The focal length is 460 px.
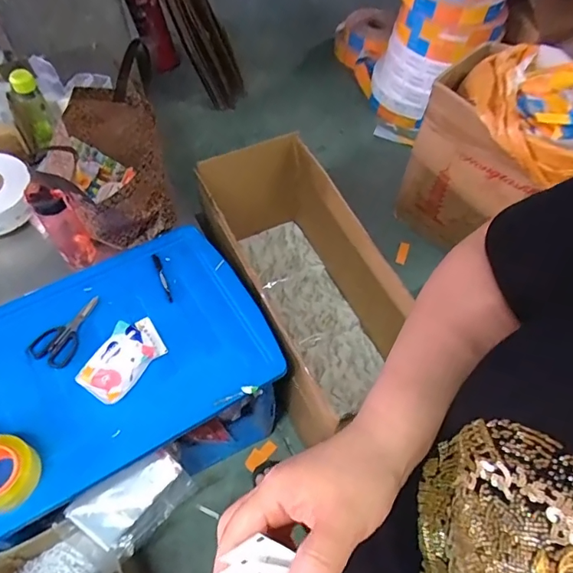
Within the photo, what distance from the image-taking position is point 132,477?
104.5cm

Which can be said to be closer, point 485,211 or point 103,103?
point 103,103

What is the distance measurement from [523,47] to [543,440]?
60.12 inches

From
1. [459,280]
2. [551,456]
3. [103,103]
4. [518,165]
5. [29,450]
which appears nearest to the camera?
[551,456]

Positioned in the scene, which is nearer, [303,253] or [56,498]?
[56,498]

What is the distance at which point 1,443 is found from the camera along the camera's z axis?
0.79 meters

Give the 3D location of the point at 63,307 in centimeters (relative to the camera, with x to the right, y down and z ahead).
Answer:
(-48.5, 4.6, 100.0)

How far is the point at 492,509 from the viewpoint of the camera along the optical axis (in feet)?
0.77

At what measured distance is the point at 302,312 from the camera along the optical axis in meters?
1.40

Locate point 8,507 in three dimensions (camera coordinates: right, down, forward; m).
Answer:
(-0.471, 0.375, 0.780)

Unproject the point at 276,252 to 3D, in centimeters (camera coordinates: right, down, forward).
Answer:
(-3.5, -11.7, 157.5)

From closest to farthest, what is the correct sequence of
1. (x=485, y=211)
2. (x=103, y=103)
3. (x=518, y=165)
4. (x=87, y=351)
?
(x=87, y=351), (x=103, y=103), (x=518, y=165), (x=485, y=211)

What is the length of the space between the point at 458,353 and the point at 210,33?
2.16m

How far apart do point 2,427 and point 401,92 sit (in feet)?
6.96

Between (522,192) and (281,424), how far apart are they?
0.95 metres

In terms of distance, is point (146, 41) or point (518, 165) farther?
point (146, 41)

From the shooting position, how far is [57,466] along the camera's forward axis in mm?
838

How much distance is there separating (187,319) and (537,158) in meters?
1.00

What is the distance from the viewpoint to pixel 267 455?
4.209 ft

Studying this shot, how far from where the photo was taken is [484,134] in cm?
128.4

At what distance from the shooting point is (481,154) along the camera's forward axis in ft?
4.36

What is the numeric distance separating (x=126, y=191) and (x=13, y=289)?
0.52 m

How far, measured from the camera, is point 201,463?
1305 millimetres
